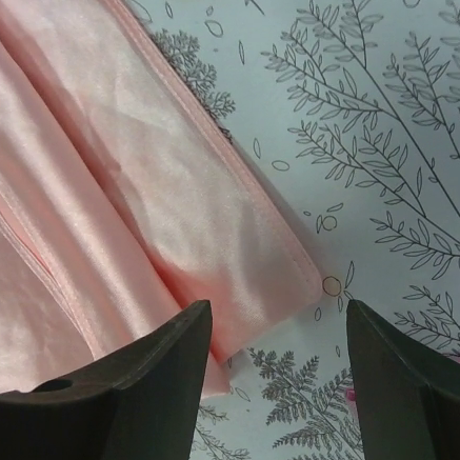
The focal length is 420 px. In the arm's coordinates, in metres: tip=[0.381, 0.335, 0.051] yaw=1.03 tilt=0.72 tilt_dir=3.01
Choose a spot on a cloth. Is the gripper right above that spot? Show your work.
Cloth: pixel (104, 210)
Spot straight below the gripper: (302, 287)
Gap right in the image ≈ -0.100 m
Gap up in the image ≈ 0.030 m
Image right, in the arm's axes = (cos(yaw), sin(yaw)) = (cos(1.03), sin(1.03)) = (0.515, 0.857)
Image up, in the arm's axes = (-sin(yaw), cos(yaw)) = (-0.857, 0.515)
Move = gap right × image right + gap up × image up = -0.100 × (0.515, 0.857) + 0.030 × (-0.857, 0.515) = (-0.077, -0.070) m
Target = tip + move = (0.381, 0.335) + (-0.077, -0.070) = (0.304, 0.265) m
Length of the move = √((-0.077)² + (-0.070)²) = 0.104 m
Lined up (within 0.02 m)? 0.104 ≥ 0.02, so no
